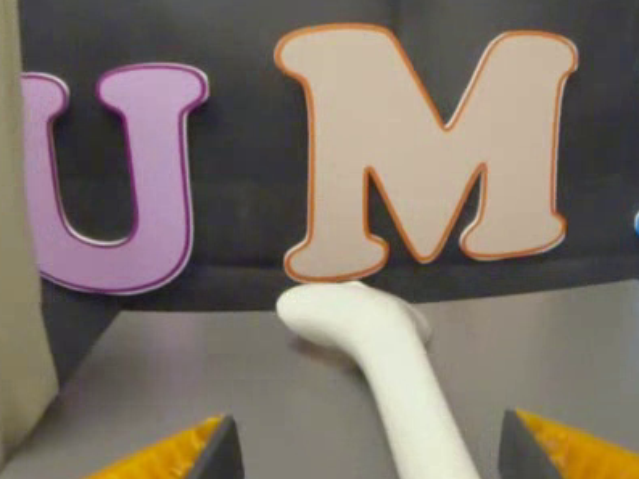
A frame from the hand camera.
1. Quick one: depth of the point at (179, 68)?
It's 0.512 metres away.
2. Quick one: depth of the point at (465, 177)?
It's 0.581 metres away.
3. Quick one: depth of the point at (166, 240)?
It's 0.586 metres away.
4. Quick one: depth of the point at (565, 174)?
It's 0.598 metres away.
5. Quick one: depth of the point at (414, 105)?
It's 0.547 metres away.
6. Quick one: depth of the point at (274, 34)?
It's 0.515 metres away.
